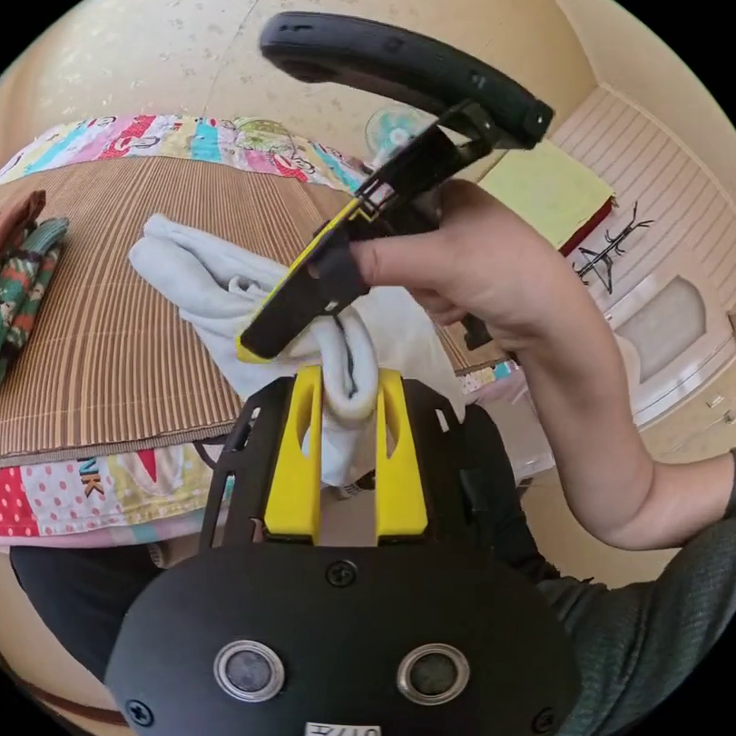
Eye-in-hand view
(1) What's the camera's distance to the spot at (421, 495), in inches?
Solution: Maybe 3 in.
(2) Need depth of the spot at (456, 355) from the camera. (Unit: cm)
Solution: Somewhere near 60 cm.
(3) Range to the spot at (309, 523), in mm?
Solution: I'd estimate 60 mm.
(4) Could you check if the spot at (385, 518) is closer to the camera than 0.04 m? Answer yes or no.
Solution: no
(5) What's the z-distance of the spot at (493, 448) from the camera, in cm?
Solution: I'd estimate 51 cm.
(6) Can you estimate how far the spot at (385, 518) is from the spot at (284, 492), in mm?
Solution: They're about 30 mm apart.
